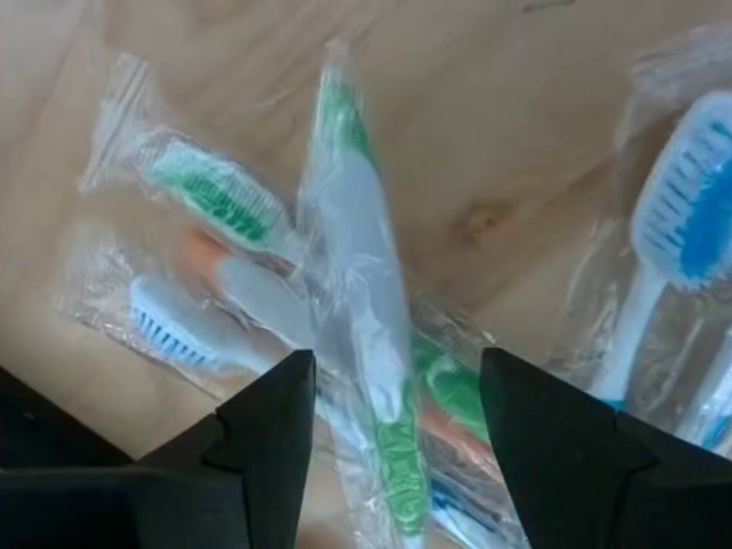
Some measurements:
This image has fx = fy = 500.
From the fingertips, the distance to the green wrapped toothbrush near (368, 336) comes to 1.1 centimeters.
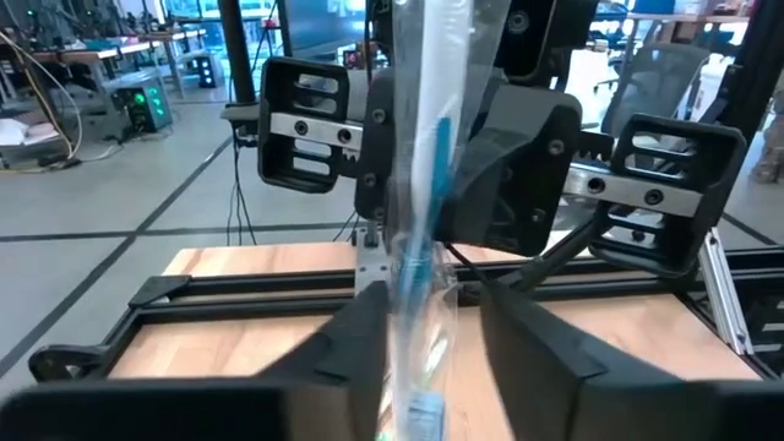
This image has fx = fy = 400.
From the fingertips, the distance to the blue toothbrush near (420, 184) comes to 3.1 centimeters.
